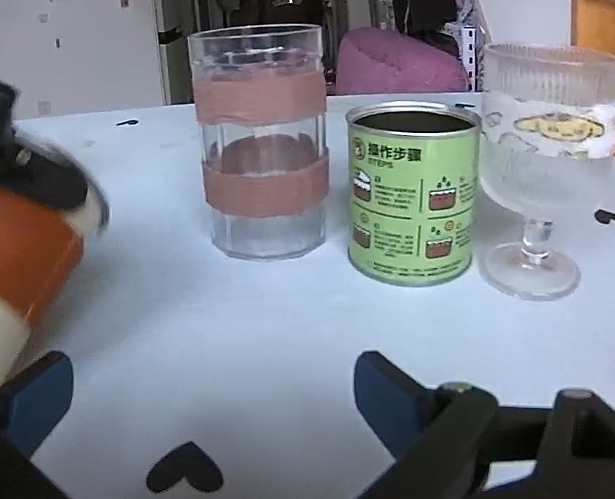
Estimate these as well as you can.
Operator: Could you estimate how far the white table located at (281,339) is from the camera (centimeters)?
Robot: 25.2
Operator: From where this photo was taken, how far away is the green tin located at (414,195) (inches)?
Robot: 10.5
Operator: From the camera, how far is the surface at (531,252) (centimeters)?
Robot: 28.4
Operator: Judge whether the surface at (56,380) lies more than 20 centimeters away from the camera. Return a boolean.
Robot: False
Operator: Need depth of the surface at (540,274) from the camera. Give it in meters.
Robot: 0.283
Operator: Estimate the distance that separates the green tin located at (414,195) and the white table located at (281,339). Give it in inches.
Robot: 3.7
